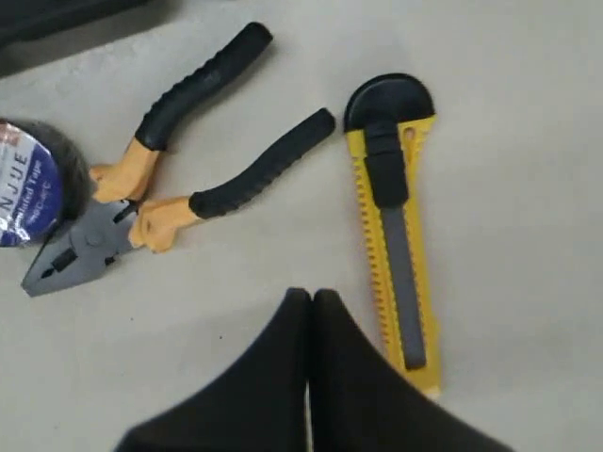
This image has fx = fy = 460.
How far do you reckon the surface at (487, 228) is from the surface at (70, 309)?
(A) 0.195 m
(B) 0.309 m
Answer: A
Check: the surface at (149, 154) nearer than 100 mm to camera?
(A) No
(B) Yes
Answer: A
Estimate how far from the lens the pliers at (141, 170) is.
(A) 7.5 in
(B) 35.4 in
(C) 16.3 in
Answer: A
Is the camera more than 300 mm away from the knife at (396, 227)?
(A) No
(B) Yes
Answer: A
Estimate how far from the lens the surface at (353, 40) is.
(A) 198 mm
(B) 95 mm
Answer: A
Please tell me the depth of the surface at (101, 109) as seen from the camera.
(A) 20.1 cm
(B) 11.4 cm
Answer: A
